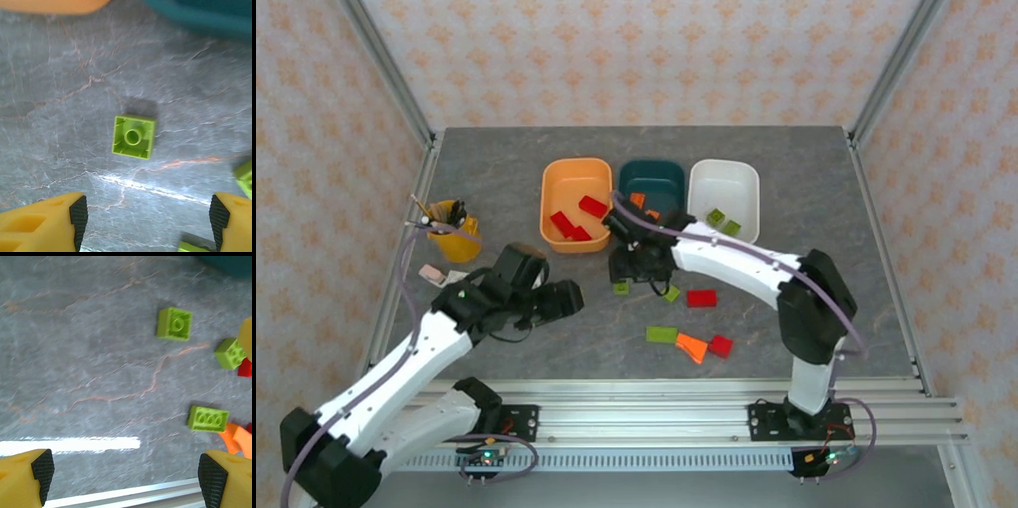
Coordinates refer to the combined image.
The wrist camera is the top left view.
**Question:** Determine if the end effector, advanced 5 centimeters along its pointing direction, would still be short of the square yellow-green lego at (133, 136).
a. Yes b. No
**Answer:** a

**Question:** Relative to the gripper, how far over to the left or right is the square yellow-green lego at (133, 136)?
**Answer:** Left by 1.2 centimeters.

